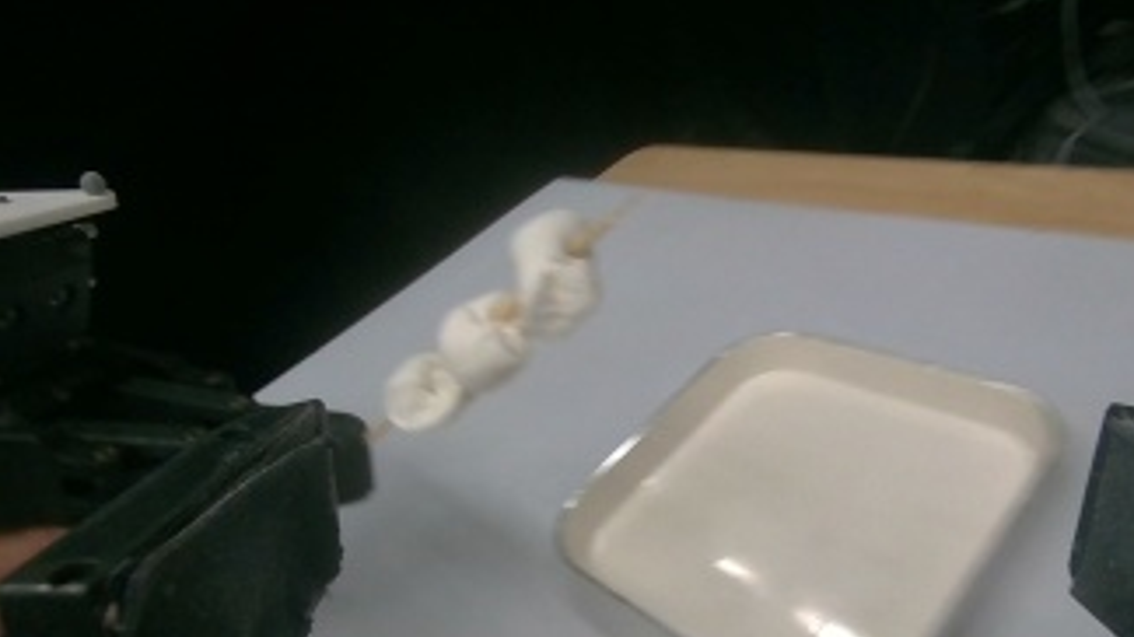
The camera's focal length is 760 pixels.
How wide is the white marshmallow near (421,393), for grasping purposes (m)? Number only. 0.020
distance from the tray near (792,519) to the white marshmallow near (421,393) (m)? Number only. 0.156
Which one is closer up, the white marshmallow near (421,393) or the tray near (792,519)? white marshmallow
